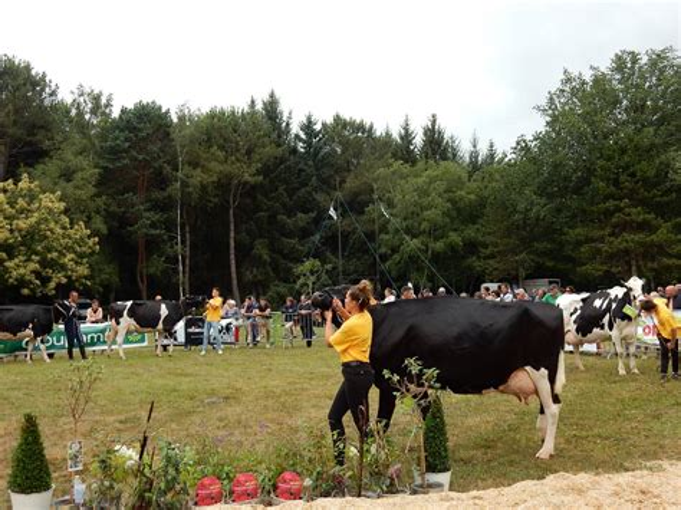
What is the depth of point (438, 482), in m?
6.828
